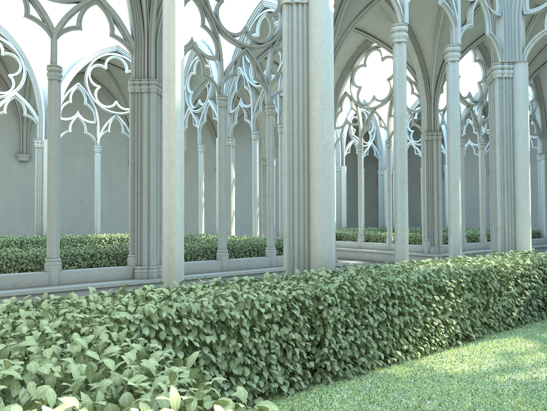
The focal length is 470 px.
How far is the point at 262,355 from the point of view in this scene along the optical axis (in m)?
3.61

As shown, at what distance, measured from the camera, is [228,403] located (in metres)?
1.44

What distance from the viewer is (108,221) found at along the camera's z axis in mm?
21100

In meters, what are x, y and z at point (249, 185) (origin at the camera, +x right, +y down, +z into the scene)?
(-1.32, -1.06, 25.79)

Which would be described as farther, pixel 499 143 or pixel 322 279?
pixel 499 143

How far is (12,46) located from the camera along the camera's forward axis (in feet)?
49.8

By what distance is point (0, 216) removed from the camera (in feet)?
60.9

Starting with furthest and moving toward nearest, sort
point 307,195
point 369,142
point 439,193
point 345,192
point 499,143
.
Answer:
point 369,142, point 345,192, point 439,193, point 499,143, point 307,195

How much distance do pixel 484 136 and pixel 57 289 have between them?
81.4 ft

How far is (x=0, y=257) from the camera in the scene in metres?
7.87

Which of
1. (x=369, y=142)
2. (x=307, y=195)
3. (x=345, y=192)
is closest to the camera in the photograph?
(x=307, y=195)

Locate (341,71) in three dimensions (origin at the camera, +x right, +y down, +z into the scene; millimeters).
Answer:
(2528, -4946, 17581)

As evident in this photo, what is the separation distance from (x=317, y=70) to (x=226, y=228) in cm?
551

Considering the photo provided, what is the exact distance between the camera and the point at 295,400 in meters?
3.62

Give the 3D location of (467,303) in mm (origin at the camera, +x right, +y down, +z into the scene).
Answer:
(2176, 1092, 5308)

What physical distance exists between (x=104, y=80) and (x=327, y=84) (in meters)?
17.8

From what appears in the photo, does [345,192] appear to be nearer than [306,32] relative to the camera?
No

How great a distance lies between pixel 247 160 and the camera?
2574 centimetres

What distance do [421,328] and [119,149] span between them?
1907 cm

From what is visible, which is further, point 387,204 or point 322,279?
point 387,204

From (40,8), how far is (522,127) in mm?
8329

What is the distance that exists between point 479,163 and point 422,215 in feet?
11.5

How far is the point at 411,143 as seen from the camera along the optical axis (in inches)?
997
